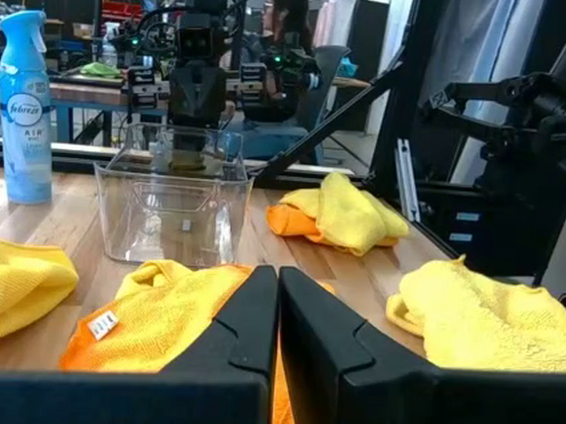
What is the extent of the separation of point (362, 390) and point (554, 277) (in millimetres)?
3212

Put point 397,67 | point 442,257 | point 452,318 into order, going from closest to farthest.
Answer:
point 452,318 < point 442,257 < point 397,67

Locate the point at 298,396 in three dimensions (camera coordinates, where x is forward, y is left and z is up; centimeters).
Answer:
(8.4, -0.3, -3.6)

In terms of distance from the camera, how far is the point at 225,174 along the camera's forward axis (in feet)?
1.753

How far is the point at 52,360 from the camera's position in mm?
311

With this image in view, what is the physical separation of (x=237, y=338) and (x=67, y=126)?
1926mm

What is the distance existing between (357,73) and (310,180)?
4024 mm

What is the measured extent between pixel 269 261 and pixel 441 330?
0.221m

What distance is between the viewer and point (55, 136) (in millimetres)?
1736

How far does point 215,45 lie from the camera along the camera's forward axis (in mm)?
541

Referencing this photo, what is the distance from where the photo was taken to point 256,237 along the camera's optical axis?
577 millimetres

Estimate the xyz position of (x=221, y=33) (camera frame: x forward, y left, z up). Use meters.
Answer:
(0.551, 0.080, 0.230)

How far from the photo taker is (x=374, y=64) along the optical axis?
4.516 metres

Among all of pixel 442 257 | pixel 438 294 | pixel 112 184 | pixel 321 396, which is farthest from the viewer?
pixel 442 257

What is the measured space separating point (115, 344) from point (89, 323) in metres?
0.040

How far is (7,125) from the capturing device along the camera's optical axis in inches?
20.40

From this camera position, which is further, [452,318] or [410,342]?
[410,342]

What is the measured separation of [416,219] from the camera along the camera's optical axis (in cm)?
73.5

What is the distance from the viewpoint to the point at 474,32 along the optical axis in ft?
10.570

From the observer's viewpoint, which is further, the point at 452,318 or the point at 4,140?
the point at 4,140

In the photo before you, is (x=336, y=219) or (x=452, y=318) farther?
(x=336, y=219)

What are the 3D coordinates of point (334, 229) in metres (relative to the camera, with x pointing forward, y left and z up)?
(0.546, -0.063, -0.022)

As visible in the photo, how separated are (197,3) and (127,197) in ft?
0.929
